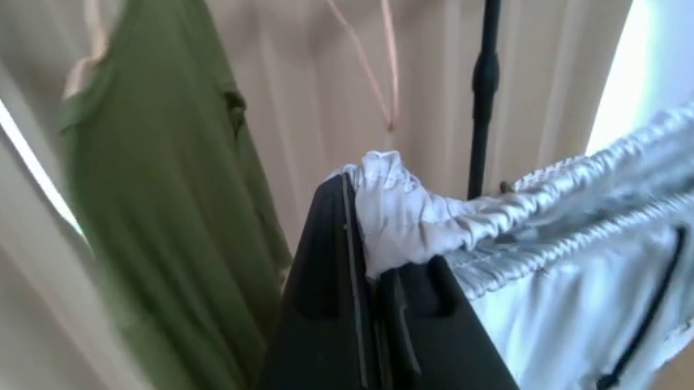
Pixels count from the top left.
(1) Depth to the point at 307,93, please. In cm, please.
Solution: About 75.8 cm.
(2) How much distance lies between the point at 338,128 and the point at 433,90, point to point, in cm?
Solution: 21.6 cm or so.
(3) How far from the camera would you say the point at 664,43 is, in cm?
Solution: Somewhere near 114.7 cm.
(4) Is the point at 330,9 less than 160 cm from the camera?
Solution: yes
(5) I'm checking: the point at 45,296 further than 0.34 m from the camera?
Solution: yes
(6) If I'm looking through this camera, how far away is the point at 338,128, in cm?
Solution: Maybe 84.6 cm.
